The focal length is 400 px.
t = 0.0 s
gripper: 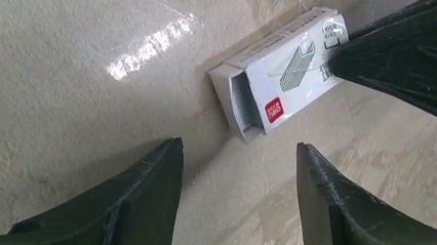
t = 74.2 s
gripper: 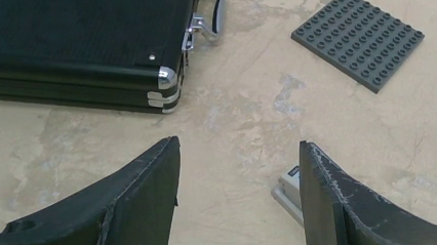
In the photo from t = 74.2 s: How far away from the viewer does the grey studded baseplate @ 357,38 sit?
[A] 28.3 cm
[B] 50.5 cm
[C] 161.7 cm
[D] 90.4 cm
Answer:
B
